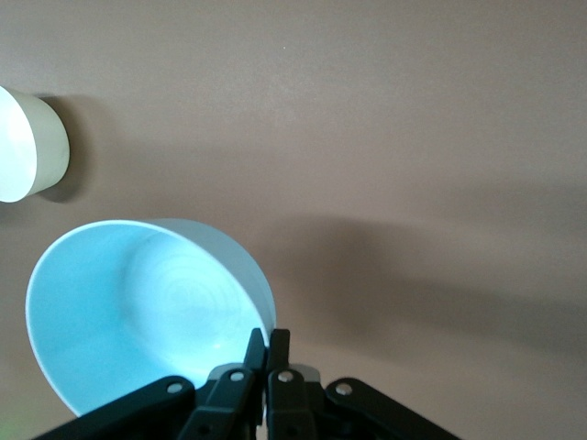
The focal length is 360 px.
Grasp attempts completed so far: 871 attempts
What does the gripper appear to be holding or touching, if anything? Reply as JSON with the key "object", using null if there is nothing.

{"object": "light blue cup or bowl"}

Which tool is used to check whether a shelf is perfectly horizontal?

A spirit level

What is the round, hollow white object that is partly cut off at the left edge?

A cup or bowl

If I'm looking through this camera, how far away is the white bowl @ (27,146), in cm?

35.6

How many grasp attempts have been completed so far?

871 grasp attempts have been completed so far.

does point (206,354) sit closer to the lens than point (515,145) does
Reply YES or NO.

YES.

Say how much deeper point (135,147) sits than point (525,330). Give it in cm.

8.7

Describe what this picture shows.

A black gripper is at the rim of a light blue cup or bowl lying open toward the camera, with a white one partly in view at the left on a plain greyish-brown surface.

